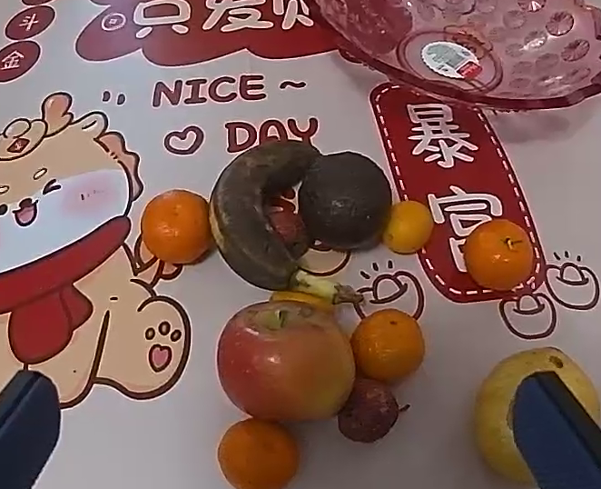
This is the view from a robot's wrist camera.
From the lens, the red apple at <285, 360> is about 24.9 cm away.
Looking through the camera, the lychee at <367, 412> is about 27.2 cm away.
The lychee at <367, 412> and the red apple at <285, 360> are 5.6 cm apart.
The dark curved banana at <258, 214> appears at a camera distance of 31.9 cm.
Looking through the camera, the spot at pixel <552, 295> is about 34.5 cm away.
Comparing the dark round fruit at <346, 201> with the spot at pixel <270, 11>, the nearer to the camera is the dark round fruit at <346, 201>.
